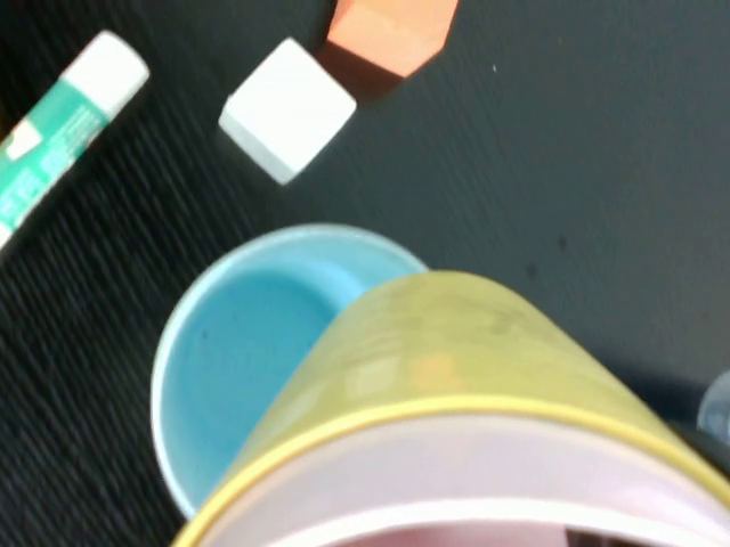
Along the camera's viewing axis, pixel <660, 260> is 33 cm out.
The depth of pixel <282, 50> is 24 cm.
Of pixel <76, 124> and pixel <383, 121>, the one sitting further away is pixel <383, 121>.
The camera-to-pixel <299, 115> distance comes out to 24 cm.
